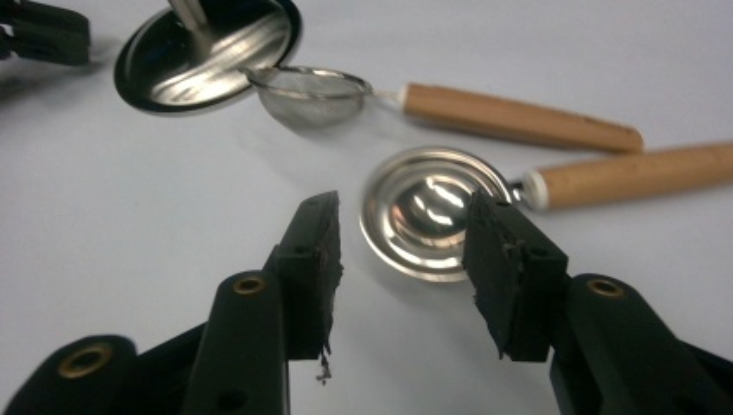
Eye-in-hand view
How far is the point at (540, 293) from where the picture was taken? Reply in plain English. The distance between the lens and the point at (540, 293) is 0.073 m.
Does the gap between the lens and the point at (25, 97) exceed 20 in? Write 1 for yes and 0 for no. 0
